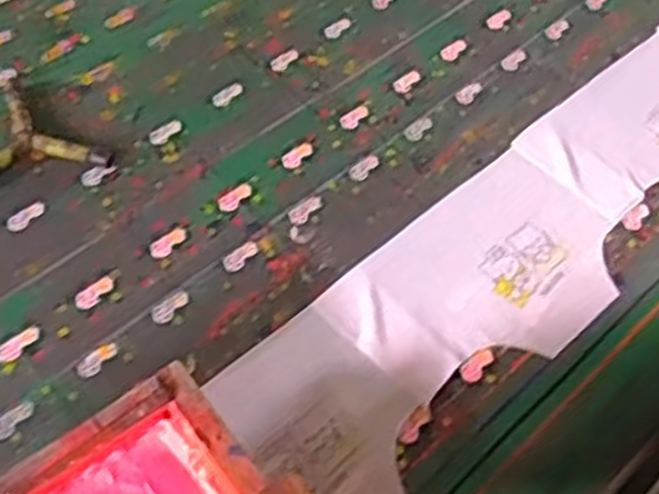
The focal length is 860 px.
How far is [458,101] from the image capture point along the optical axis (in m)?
0.87

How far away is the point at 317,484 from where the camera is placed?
630 millimetres

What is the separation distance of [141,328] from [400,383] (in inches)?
8.29

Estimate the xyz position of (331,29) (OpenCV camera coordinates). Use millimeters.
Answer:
(2, -230, 903)

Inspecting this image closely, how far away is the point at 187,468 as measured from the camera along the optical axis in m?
0.58

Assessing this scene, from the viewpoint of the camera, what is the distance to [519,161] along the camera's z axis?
0.82 m

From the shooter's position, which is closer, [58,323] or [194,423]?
[194,423]

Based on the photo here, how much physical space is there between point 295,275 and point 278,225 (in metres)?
0.05

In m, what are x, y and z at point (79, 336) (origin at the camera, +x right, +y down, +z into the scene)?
(-0.199, 0.071, 0.677)

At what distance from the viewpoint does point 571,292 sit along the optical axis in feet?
2.43

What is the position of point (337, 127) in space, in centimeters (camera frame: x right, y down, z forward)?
(0.8, -11.6, 83.0)

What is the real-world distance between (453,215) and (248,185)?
0.614ft

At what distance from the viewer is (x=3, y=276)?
698mm

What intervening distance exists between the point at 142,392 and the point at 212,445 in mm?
58

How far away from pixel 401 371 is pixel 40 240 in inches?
12.68

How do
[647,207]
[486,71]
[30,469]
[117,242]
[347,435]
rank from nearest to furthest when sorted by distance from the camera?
[30,469] < [347,435] < [117,242] < [647,207] < [486,71]

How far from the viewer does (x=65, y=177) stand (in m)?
0.76

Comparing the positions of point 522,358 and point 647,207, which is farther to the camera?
point 647,207

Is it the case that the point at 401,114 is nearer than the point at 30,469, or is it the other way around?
the point at 30,469

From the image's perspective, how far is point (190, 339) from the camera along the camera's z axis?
688mm

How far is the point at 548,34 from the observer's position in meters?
0.93

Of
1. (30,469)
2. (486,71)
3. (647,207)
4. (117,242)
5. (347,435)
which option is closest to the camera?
(30,469)

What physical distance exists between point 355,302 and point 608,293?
0.22 metres
